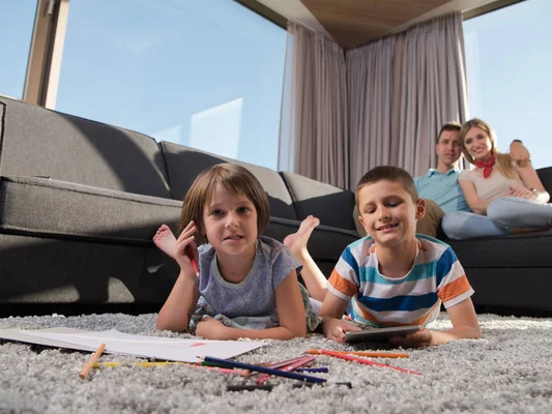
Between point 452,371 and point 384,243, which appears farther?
point 384,243

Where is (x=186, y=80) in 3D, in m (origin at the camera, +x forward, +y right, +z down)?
(3.43, -0.66, -0.94)

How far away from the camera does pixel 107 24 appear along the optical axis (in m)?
3.02

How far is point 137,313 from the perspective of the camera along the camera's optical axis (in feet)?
5.36

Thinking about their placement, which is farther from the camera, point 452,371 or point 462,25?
point 462,25

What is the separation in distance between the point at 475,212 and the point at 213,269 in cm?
169

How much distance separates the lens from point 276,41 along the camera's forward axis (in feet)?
14.0

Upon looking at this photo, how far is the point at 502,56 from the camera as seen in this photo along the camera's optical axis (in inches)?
146

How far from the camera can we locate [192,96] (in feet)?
11.3

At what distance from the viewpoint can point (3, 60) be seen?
8.28 feet

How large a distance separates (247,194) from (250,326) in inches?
12.1

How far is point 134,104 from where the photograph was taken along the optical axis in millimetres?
3116

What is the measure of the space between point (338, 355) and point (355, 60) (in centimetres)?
418

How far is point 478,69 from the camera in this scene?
3.85 m

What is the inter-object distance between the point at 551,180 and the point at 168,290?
2099mm

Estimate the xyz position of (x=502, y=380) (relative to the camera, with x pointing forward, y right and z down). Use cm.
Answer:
(59, 29, 22)

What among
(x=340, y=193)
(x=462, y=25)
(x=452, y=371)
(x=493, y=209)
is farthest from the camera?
(x=462, y=25)

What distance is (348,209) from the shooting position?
120 inches

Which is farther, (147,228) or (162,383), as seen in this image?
(147,228)

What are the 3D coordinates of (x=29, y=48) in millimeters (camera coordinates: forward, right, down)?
(2643, -1395, -900)

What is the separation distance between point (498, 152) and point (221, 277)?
6.53 feet

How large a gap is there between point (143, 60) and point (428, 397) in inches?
124

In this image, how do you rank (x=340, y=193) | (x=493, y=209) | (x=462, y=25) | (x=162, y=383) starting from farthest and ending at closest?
(x=462, y=25) → (x=340, y=193) → (x=493, y=209) → (x=162, y=383)
